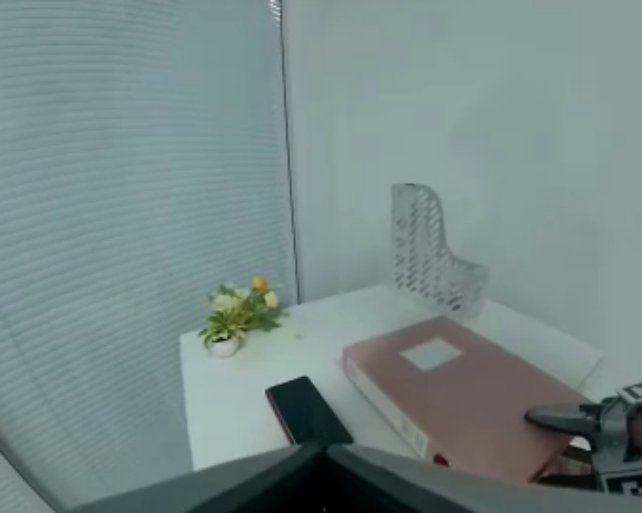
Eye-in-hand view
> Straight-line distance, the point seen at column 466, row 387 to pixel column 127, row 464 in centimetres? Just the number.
91.5
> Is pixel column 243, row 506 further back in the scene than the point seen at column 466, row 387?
No.
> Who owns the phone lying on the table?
I can't tell from the photo who owns it.
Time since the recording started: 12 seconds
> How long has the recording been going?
12 seconds
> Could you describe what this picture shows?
A white table against a pale wall and closed blinds holds a small potted plant with flowers, a dark phone, a pinkish binder and a perforated file holder, with gripper parts visible at the edges.
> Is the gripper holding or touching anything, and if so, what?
It seems to be touching the pinkish binder.
